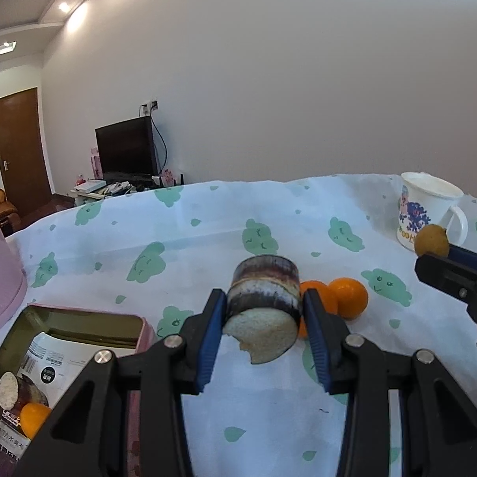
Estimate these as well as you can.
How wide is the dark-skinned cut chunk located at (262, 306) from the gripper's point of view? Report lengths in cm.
Around 3.4 cm

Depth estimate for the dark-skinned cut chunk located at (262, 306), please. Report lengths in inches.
Around 3.9 in

